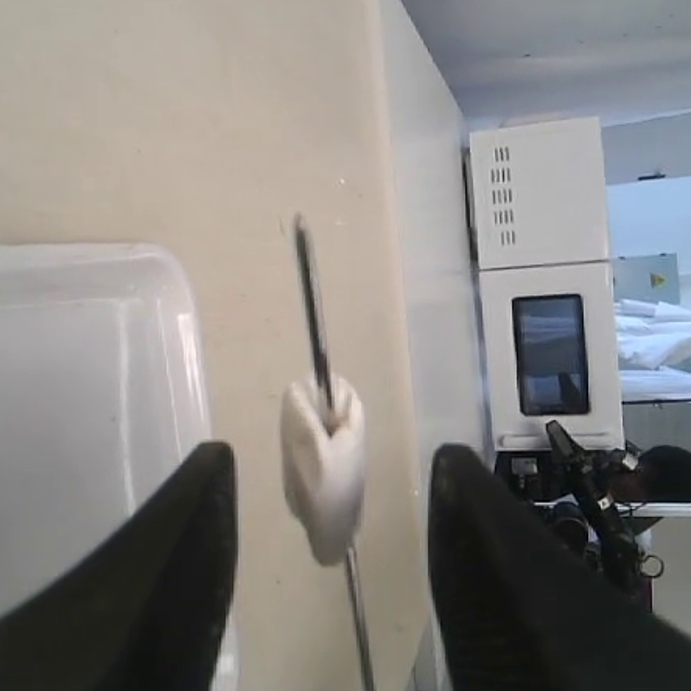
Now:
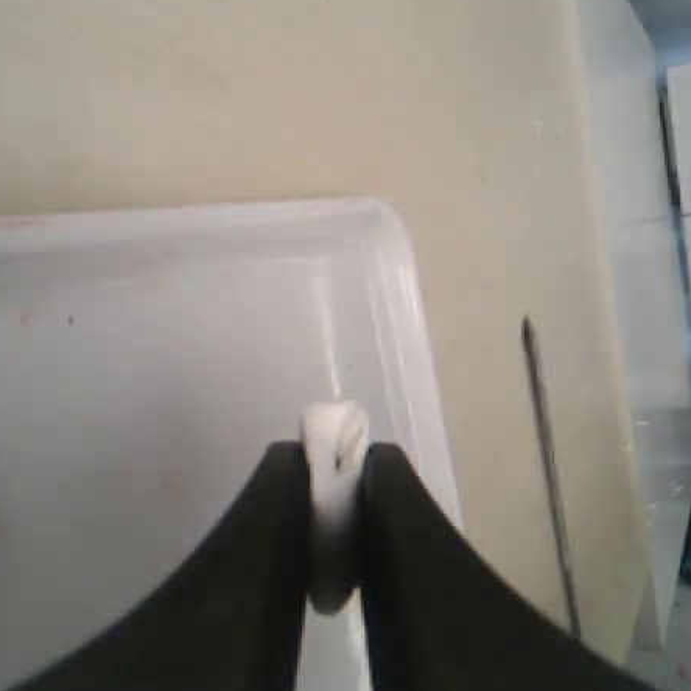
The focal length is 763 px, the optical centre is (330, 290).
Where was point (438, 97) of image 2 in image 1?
[238, 144]
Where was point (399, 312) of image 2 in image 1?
[176, 361]
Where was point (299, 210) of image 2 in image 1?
[60, 254]
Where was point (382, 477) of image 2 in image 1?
on the gripper
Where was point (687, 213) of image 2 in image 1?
[483, 269]
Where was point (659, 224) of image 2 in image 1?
[458, 278]
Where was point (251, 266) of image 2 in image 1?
out of view
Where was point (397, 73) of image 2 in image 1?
[193, 117]
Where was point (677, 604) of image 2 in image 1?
hidden
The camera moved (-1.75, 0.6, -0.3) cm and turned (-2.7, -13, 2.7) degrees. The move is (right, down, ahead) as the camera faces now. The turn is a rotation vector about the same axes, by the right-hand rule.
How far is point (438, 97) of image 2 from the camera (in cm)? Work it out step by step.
Same point in image 1: (238, 144)
Lens distortion: small
Without the rotation = (238, 144) rotated by (2.7, 13, -2.7) degrees = (404, 107)
Disparity in x = 404 - 438 = -34 px
Pixels from centre = 404 - 330 = 74 px
Depth = (focal length × move right - pixels from centre × move ahead) / disparity = (763 × (-1.75) - 74 × (-0.3)) / (-34) = (-1335.25 - (-22.2)) / (-34) = -1313.05 / (-34) = 38.6 cm
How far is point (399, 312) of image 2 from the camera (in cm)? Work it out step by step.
Same point in image 1: (176, 361)
Lens distortion: small
Without the rotation = (176, 361) rotated by (2.7, 13, -2.7) degrees = (354, 327)
Disparity in x = 354 - 399 = -45 px
Pixels from centre = 354 - 330 = 24 px
Depth = (focal length × move right - pixels from centre × move ahead) / disparity = (763 × (-1.75) - 24 × (-0.3)) / (-45) = (-1335.25 - (-7.2)) / (-45) = -1328.05 / (-45) = 29.5 cm
